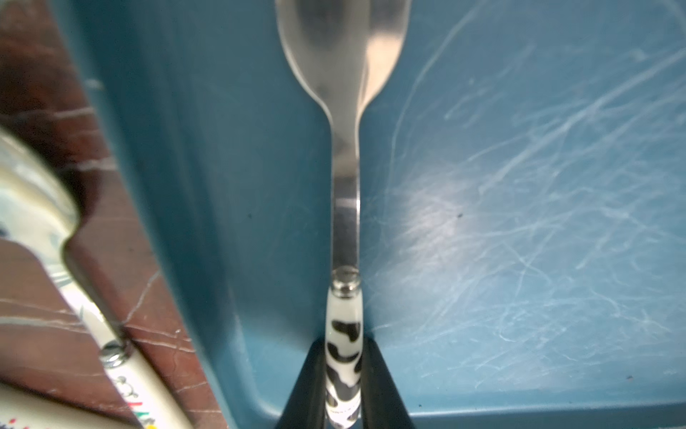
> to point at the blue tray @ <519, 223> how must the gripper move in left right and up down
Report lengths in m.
right by 0.050 m, then up by 0.055 m
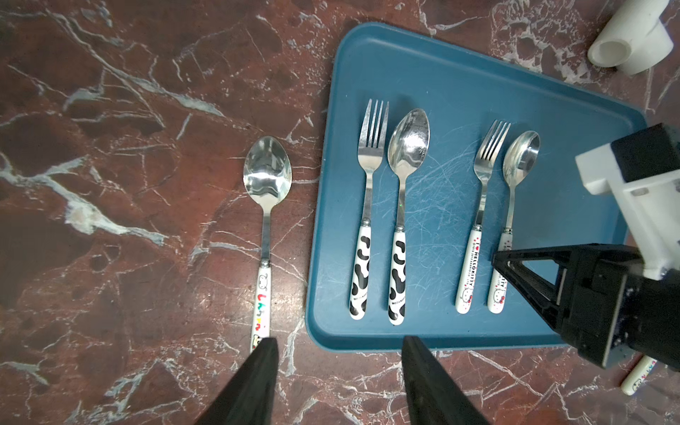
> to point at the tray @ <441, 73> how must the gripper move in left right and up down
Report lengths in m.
right by 0.095 m, then up by 0.095 m
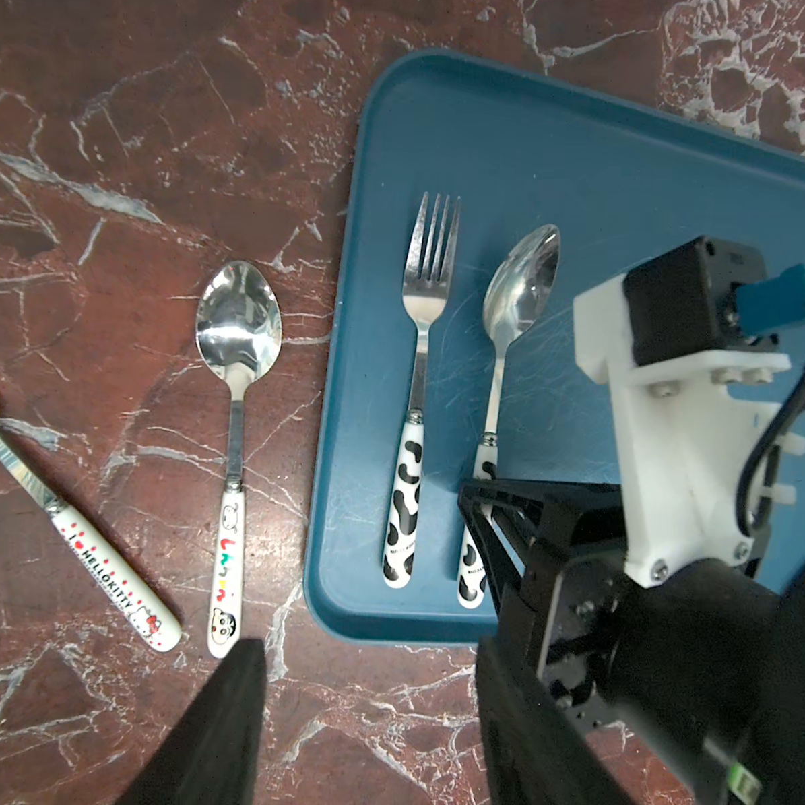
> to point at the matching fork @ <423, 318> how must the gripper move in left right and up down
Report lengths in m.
right by 0.027 m, then up by 0.021 m
